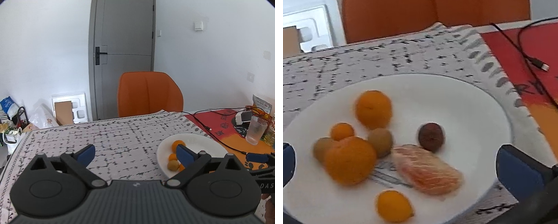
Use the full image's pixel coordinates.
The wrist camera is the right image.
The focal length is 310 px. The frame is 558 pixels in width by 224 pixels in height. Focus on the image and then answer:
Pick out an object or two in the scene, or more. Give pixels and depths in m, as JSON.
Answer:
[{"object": "white plate", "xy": [473, 104], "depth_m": 0.295}, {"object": "dark round fruit", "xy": [432, 136], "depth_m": 0.276}]

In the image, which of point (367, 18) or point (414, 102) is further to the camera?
point (367, 18)

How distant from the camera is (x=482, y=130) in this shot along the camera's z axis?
0.28m

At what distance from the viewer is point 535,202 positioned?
74mm

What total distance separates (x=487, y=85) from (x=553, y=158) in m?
0.14

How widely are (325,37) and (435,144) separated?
1582mm

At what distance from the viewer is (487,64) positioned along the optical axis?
39.7cm

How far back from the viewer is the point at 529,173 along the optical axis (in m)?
0.10

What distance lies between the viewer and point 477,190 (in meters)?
0.21

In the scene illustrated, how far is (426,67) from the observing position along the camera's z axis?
42.8 centimetres

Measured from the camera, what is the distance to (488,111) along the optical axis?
0.916 feet

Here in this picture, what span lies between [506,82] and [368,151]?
181 millimetres

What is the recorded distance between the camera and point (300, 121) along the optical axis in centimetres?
29.8

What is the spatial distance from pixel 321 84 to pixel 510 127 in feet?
0.91

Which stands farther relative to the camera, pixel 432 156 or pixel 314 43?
pixel 314 43

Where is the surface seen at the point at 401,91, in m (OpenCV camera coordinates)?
(-0.020, -0.022, 0.335)

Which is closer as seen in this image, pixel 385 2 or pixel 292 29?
pixel 385 2

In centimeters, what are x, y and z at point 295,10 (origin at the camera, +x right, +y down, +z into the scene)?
(-70.6, -56.4, 161.3)
